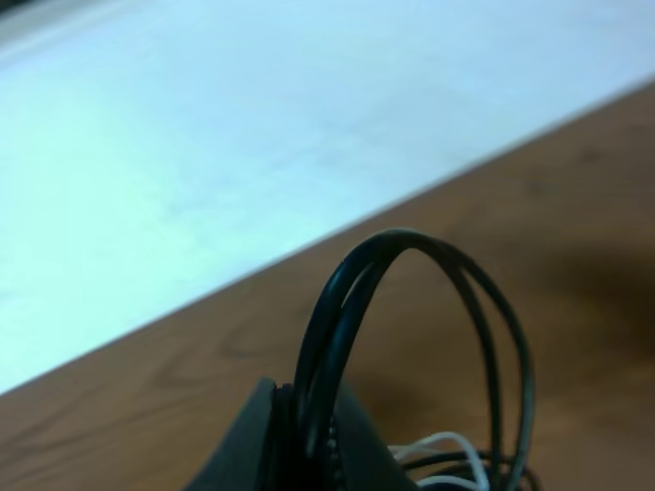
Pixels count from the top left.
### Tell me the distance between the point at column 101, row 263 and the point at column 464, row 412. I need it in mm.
437 millimetres

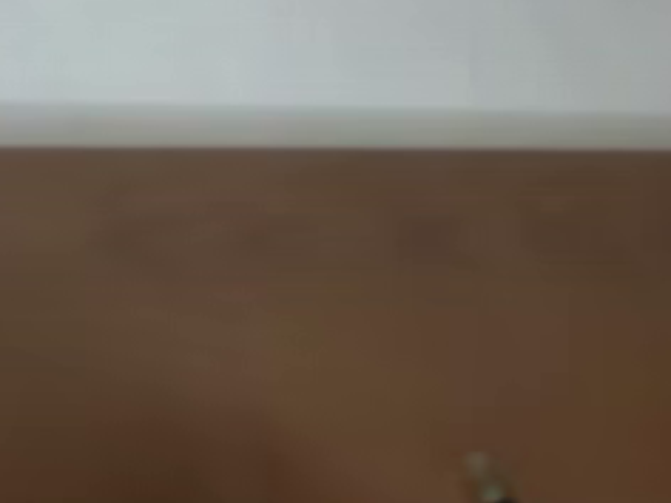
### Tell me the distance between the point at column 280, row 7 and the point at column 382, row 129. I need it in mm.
122 millimetres

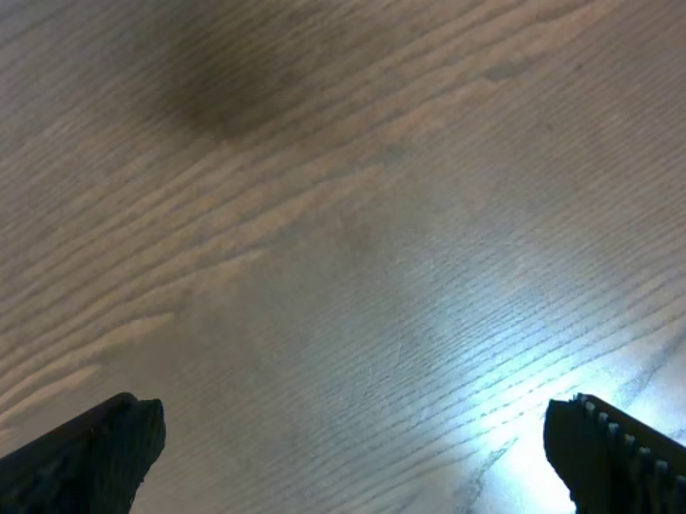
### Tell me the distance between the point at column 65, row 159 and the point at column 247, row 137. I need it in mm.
116 millimetres

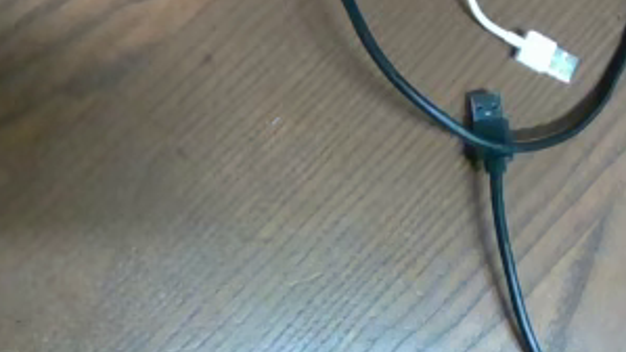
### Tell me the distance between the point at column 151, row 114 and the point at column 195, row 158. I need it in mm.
23 millimetres

